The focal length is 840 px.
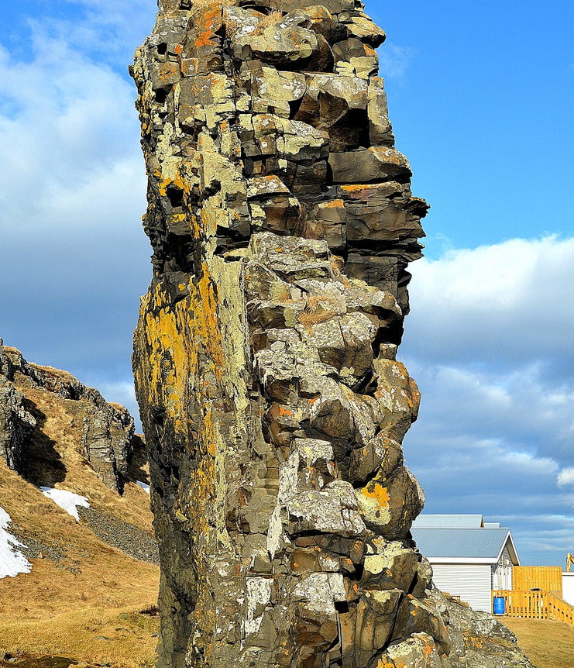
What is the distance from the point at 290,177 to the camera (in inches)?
819

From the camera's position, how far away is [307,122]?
2125cm

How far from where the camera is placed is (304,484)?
15786mm

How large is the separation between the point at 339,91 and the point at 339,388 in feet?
28.0

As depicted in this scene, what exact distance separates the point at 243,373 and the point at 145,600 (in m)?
36.9

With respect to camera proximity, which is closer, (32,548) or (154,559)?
(32,548)

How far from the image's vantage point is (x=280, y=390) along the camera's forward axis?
55.2 ft

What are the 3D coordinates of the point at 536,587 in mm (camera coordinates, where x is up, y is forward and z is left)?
(-18858, 62588, -18549)

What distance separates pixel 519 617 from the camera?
54766mm

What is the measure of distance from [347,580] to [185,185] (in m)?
11.6

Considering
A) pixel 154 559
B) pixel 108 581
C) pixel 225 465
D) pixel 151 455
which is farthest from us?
pixel 154 559

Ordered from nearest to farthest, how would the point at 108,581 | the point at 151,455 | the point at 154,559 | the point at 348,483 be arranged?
the point at 348,483 → the point at 151,455 → the point at 108,581 → the point at 154,559

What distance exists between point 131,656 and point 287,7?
2197cm

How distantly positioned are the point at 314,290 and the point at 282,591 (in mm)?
6365

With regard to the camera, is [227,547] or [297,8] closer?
[227,547]

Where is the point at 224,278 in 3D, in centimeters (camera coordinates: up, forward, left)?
(135, 2037, 152)

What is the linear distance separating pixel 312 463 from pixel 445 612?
30.0 ft

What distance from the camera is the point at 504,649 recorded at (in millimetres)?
24298

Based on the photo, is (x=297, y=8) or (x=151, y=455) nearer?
(x=297, y=8)

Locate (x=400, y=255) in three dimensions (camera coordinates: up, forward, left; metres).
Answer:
(2.01, 21.43, -2.91)

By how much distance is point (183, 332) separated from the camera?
23.2 metres

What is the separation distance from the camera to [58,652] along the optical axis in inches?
1227

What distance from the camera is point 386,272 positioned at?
21.4m
